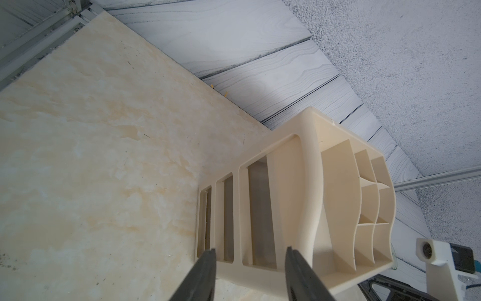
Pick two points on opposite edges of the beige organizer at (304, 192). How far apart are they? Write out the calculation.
Real size ≈ 32.3 cm
Edge pixels: (198, 196), (395, 207)
Size in the image = sqrt((395 - 198)^2 + (207 - 196)^2) = 197 px
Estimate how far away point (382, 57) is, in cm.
37.8
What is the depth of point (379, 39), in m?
0.353
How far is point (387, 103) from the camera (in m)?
0.470
